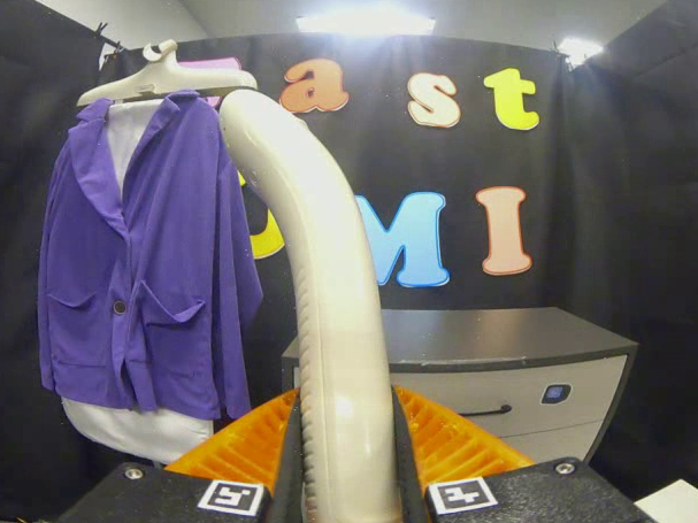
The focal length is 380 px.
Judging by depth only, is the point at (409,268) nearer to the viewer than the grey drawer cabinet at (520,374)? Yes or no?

No

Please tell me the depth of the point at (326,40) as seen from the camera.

About 105.7 centimeters from the camera.

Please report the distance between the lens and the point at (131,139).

The camera is 51.8 centimeters from the point at (131,139).

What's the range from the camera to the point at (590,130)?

Roughly 91.3 centimeters from the viewpoint.

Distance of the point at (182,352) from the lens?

Looks like 47.6 centimeters.

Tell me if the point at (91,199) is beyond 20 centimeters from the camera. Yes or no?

Yes

